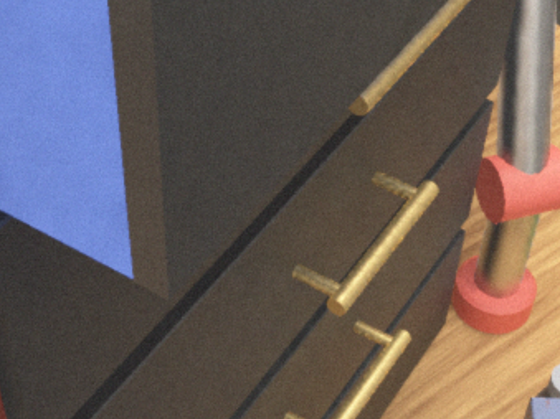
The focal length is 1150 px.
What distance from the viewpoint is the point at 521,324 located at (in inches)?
39.86

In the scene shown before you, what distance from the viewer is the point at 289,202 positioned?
554 mm

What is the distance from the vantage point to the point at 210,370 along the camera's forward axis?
55.4 centimetres

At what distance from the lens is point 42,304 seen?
391 mm

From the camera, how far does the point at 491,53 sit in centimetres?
76.1

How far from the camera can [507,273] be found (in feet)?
3.20

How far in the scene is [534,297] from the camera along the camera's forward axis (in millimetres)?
1005
